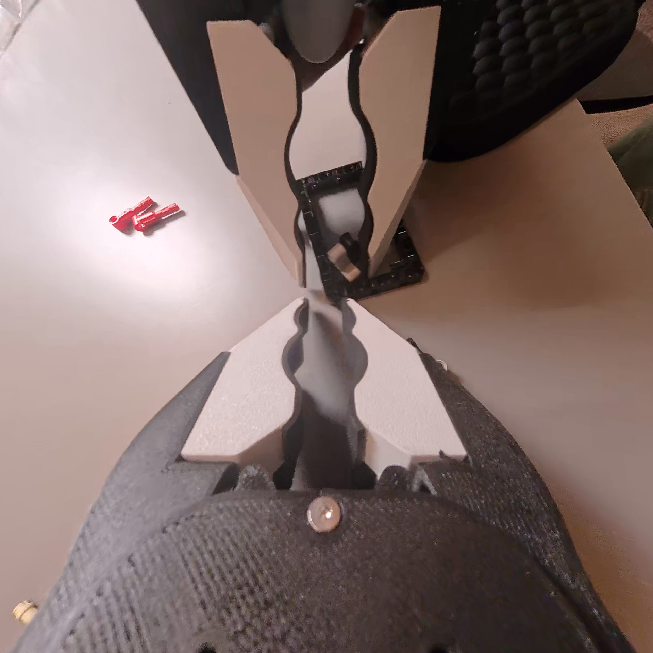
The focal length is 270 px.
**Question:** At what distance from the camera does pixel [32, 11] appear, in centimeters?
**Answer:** 28.8 centimeters.

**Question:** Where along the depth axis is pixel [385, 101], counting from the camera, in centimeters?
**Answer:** 9.5 centimeters.

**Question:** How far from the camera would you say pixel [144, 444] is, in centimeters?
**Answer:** 6.6 centimeters.

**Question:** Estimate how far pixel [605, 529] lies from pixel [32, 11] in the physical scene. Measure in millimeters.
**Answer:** 622 millimeters.

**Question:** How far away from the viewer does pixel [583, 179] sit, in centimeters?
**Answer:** 16.3 centimeters.

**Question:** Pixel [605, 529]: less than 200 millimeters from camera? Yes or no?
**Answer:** Yes.

